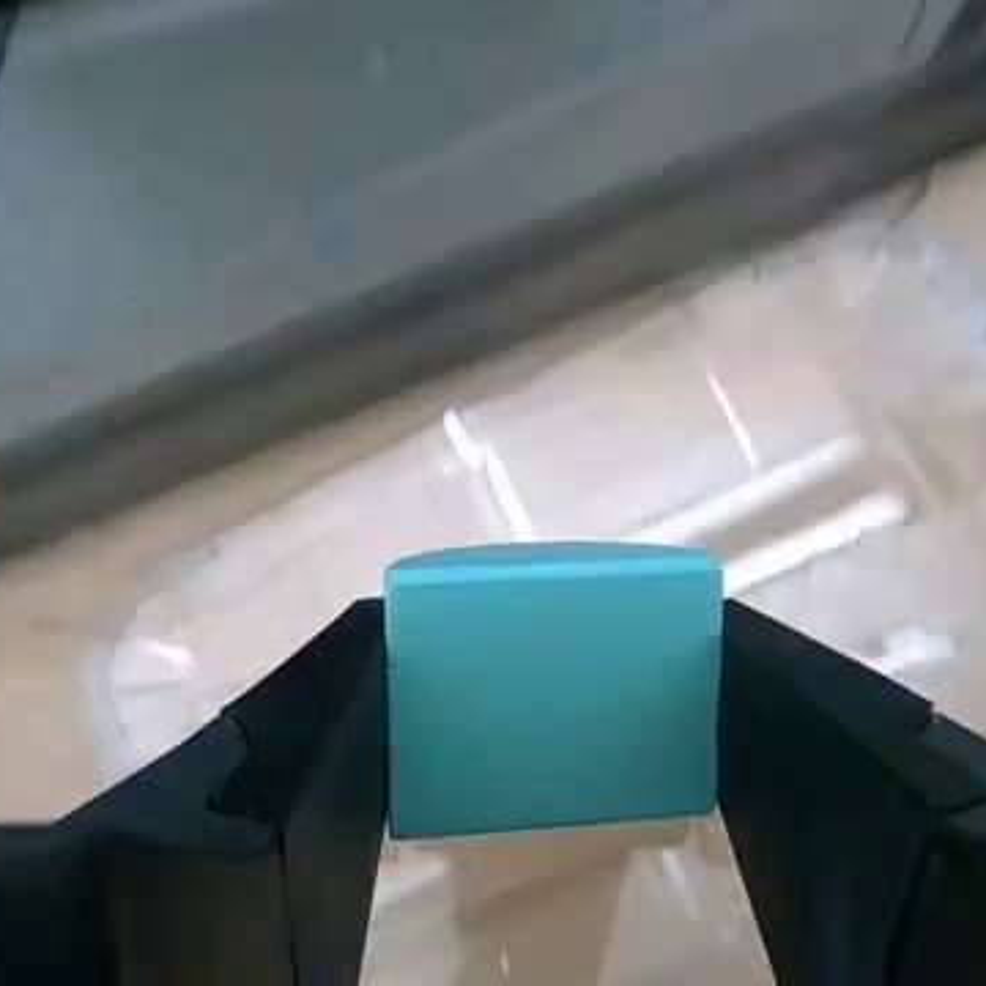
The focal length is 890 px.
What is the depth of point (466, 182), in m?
0.210
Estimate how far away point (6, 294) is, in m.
1.175
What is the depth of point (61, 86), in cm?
123.8
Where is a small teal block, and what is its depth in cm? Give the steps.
Position in the image: (549, 634)
Edge pixels: (390, 691), (716, 685)
Apparent size = sqrt((716 - 390)**2 + (691 - 685)**2) = 326 px
True size ~ 3.4 cm
Depth = focal length * true size / apparent size = 890 * 3.4 / 326 = 9.3 cm
